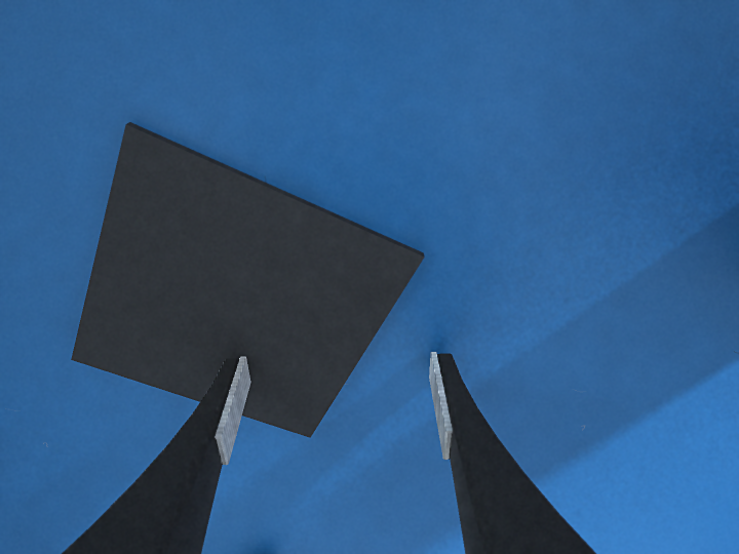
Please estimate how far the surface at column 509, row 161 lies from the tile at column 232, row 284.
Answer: approximately 8.7 centimetres
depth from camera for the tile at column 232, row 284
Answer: approximately 14.9 centimetres
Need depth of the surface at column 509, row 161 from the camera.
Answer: approximately 13.1 centimetres
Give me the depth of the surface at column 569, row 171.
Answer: approximately 13.3 centimetres
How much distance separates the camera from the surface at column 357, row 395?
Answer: approximately 17.6 centimetres
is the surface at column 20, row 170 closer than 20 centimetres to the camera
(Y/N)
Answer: Y
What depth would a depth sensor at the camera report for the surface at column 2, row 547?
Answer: approximately 22.6 centimetres
